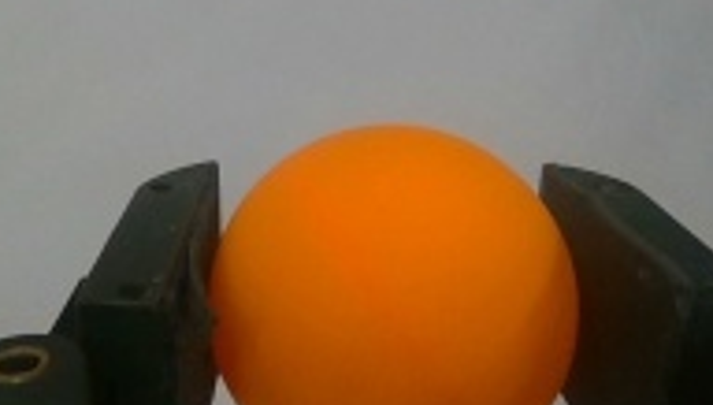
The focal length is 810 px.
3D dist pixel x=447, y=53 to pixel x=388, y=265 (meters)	0.16
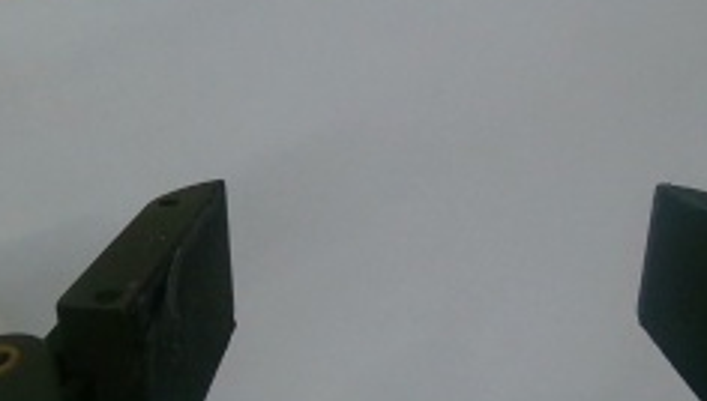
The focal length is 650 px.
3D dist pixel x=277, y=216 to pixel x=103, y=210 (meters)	0.06
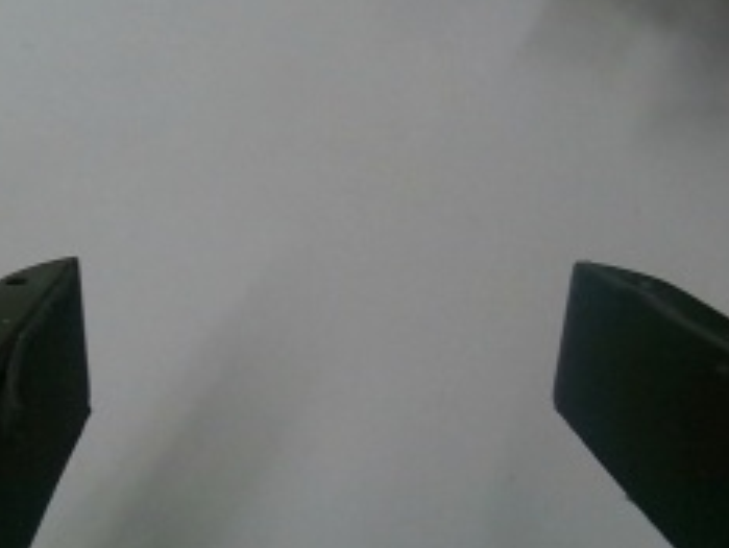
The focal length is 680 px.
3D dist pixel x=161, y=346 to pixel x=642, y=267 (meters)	0.15
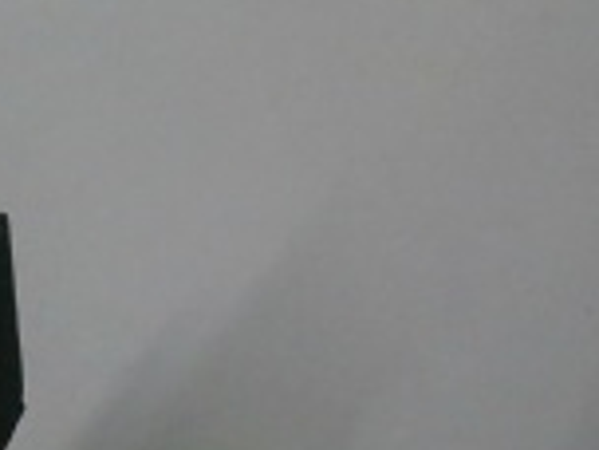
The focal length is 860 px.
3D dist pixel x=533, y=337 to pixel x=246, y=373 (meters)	0.06
